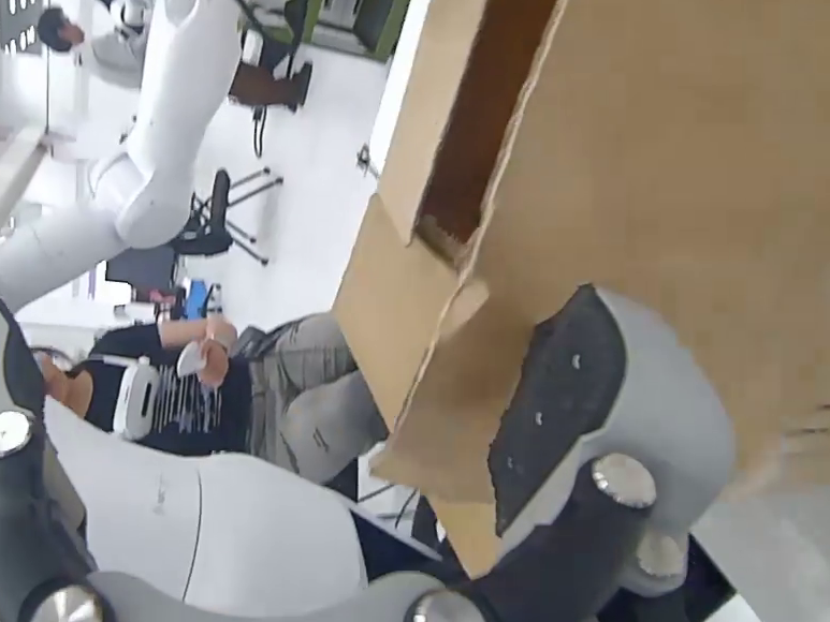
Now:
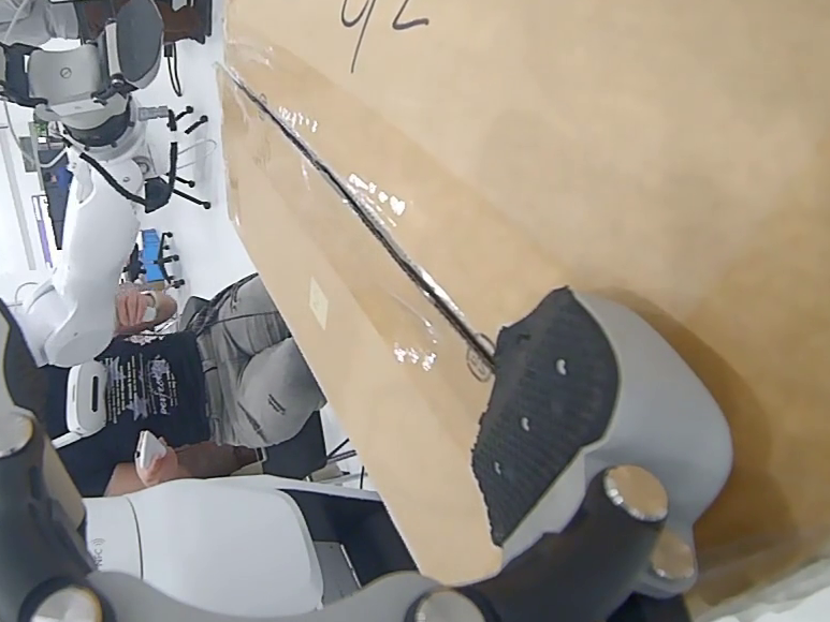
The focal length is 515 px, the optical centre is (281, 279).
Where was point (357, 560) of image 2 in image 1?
hidden
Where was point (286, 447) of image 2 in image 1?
hidden
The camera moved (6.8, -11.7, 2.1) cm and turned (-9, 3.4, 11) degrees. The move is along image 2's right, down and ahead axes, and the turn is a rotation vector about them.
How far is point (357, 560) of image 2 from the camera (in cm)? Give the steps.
In image 1: hidden, so can't triangulate
Depth by eye ≈ 80.1 cm
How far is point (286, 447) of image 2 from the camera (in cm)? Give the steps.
In image 1: hidden, so can't triangulate
Depth by eye ≈ 121.9 cm
